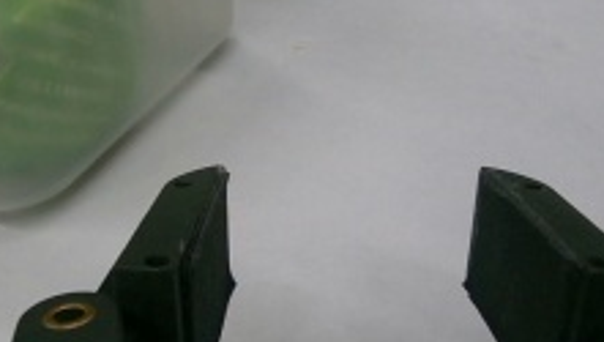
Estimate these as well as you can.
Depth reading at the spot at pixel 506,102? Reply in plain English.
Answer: About 20.9 cm from the camera.
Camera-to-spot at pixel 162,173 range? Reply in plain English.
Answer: The camera is 18.8 cm from the spot at pixel 162,173.
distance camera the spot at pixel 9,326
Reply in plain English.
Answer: Its depth is about 14.8 cm.
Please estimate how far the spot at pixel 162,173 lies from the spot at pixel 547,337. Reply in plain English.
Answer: Just about 13.7 cm.
